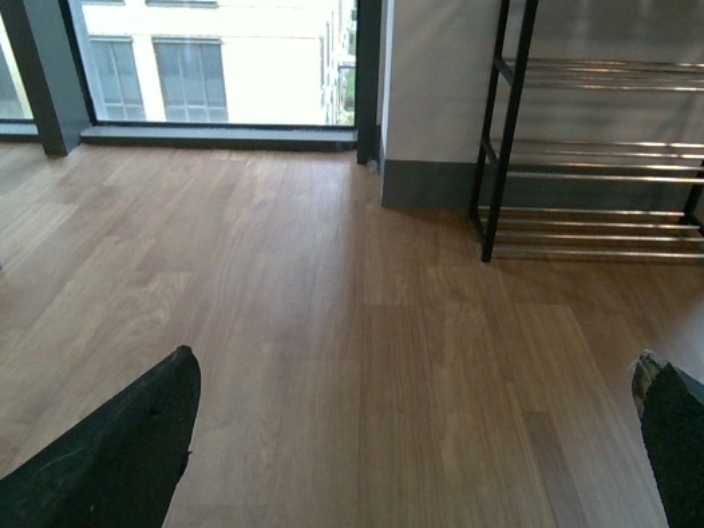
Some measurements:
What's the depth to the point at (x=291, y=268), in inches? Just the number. 40.5
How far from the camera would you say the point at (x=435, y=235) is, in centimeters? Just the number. 113.2
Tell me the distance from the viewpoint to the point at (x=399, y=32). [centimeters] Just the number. 106.3
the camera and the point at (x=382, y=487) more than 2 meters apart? No
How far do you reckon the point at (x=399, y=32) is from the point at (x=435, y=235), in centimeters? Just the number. 42.0
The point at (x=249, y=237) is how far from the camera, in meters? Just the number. 1.128
